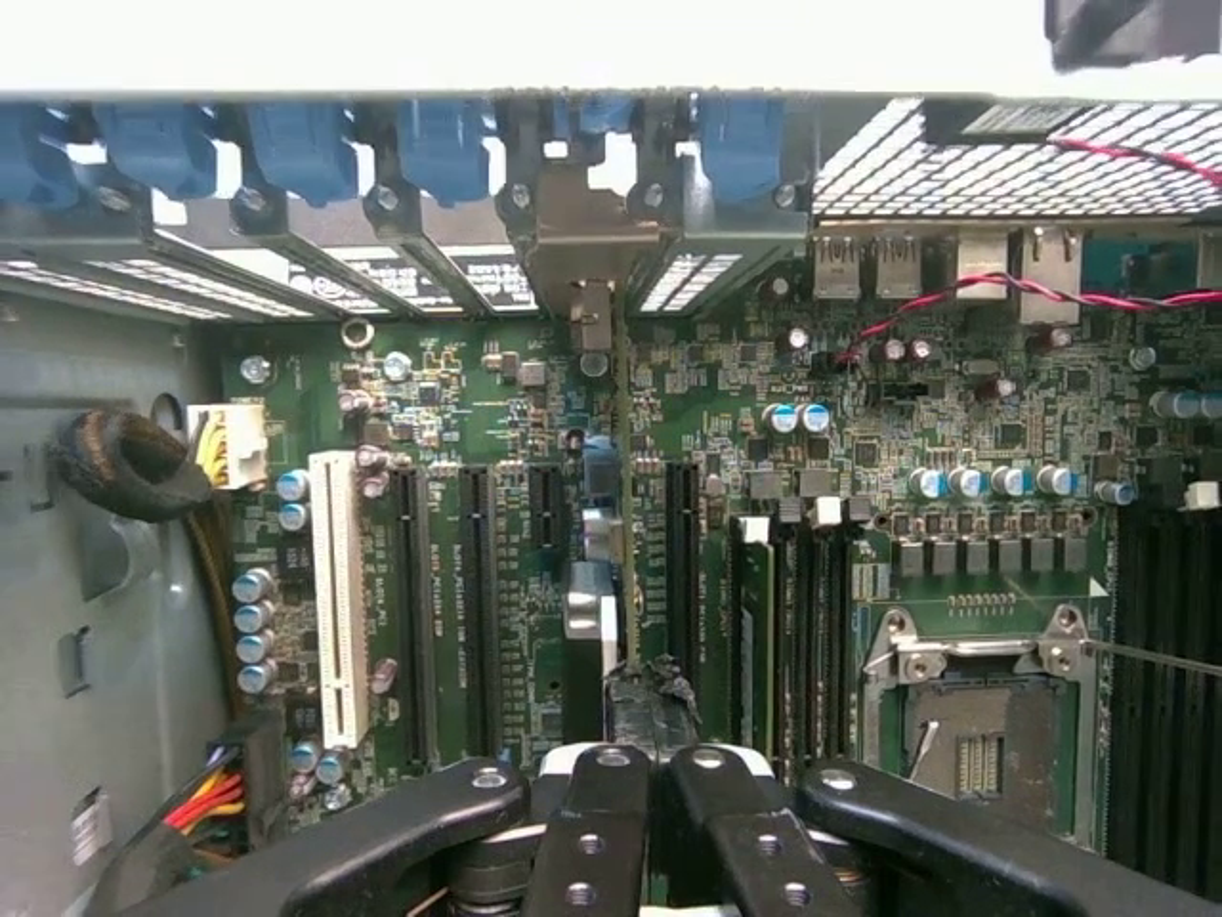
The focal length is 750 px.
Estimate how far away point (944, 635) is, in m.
0.238
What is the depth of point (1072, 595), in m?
0.239
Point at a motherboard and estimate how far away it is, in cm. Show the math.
Pixel: (850, 530)
Opposite edges: (238, 524), (1116, 549)
Apparent span = sqrt((1116 - 238)^2 + (549 - 524)^2) = 878 px
Actual span ≈ 27.6 cm
Depth = focal length * actual span / apparent span = 750 * 27.6 / 878 = 23.6 cm
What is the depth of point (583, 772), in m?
0.106
